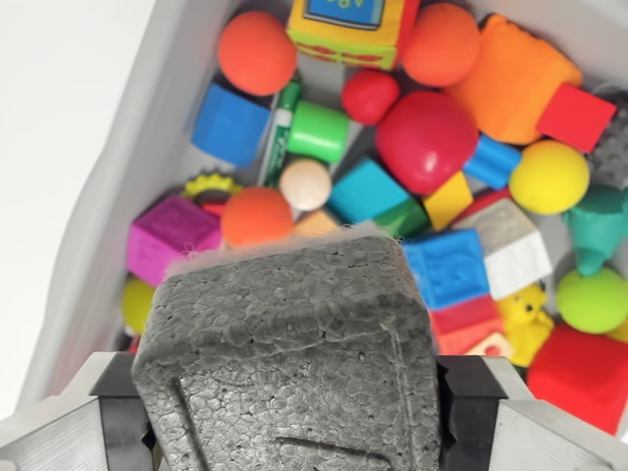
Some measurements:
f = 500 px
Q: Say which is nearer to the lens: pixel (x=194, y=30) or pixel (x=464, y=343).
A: pixel (x=194, y=30)
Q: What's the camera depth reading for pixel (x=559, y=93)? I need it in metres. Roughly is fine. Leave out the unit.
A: 0.41
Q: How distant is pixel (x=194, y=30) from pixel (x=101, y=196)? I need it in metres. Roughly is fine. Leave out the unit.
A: 0.13
